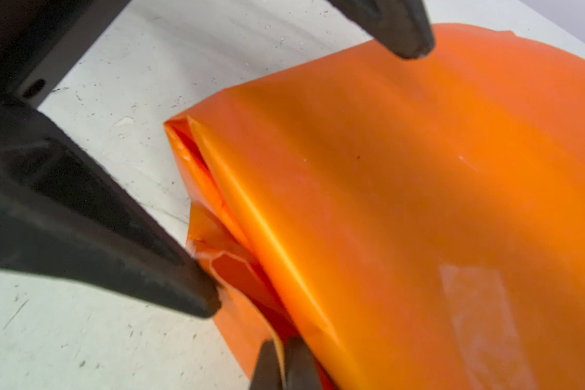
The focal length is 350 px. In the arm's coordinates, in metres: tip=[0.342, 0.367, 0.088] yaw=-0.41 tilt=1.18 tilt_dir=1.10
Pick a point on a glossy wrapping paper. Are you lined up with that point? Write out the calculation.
Glossy wrapping paper: at (469, 213)
Spot straight below the gripper: (282, 359)
Gap right in the image ≈ 0.060 m
Gap up in the image ≈ 0.039 m
Image right, in the arm's axes = (cos(yaw), sin(yaw)) = (cos(-0.41), sin(-0.41)) = (0.917, -0.399)
Image up, in the arm's axes = (-sin(yaw), cos(yaw)) = (0.399, 0.917)
Move = gap right · image right + gap up · image up = 0.060 · (0.917, -0.399) + 0.039 · (0.399, 0.917) = (0.071, 0.012) m
Goal = tip + move = (0.342, 0.367) + (0.071, 0.012) = (0.413, 0.379) m
Length of the move = √(0.071² + 0.012²) = 0.072 m
Lined up (within 0.02 m)? 0.072 ≥ 0.02, so no
